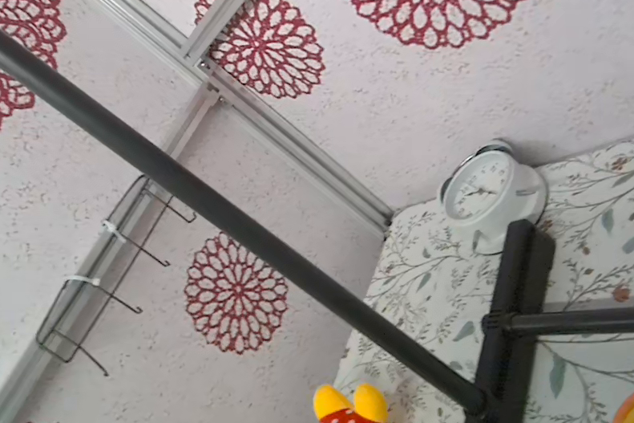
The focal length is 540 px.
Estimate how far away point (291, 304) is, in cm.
84.9
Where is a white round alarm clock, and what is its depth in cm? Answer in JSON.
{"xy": [494, 191], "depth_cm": 63.8}
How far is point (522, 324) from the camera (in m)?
0.507
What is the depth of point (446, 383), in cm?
47.3
